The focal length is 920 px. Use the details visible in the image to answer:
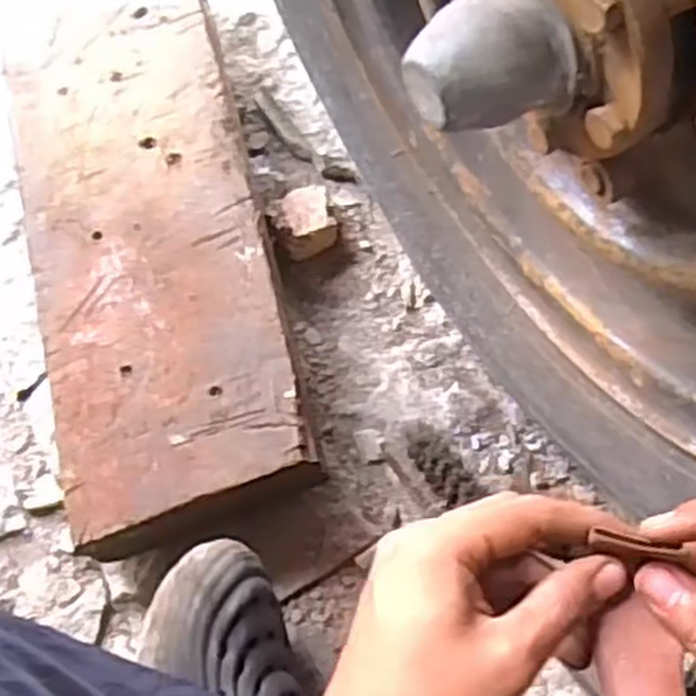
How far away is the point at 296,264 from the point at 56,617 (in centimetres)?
30.8

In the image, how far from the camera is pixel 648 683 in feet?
1.136

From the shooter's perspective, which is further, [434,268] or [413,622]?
[434,268]

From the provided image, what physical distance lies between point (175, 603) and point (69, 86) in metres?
0.406

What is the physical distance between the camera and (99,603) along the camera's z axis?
61.1 cm

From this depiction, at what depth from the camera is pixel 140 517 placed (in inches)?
21.74

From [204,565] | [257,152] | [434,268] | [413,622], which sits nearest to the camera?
[413,622]

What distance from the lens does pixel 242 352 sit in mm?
578

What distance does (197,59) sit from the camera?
0.677 metres

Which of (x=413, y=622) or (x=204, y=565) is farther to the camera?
(x=204, y=565)

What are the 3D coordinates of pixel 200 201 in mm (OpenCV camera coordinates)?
(-99, -98, 628)

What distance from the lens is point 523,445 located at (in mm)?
656

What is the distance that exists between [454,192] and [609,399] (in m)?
0.160

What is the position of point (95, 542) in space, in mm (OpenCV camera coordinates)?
(-150, 116, 555)

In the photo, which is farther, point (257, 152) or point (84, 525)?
point (257, 152)

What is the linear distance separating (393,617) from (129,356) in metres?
0.313

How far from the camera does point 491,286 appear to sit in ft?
1.896

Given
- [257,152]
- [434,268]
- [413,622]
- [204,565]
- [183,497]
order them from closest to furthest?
1. [413,622]
2. [204,565]
3. [183,497]
4. [434,268]
5. [257,152]

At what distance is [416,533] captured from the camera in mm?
352

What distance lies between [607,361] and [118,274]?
0.320 meters

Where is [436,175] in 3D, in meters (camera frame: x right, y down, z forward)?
(0.056, -0.107, 0.575)

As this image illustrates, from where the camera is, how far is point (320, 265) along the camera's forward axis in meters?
0.733

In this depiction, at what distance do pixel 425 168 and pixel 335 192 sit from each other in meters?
0.175
